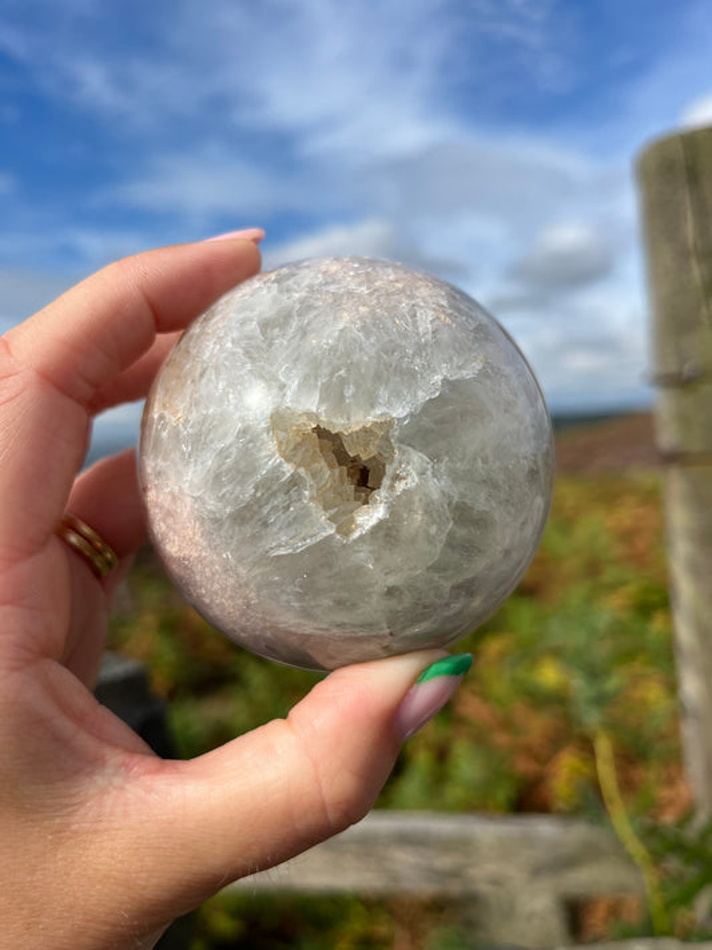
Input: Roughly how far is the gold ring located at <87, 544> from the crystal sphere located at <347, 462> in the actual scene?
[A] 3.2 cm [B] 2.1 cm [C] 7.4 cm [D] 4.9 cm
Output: [C] 7.4 cm
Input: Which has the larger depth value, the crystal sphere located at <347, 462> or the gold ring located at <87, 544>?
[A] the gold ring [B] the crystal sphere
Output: [A] the gold ring
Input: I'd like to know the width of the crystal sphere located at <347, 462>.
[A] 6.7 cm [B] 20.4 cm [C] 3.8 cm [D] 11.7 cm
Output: [A] 6.7 cm
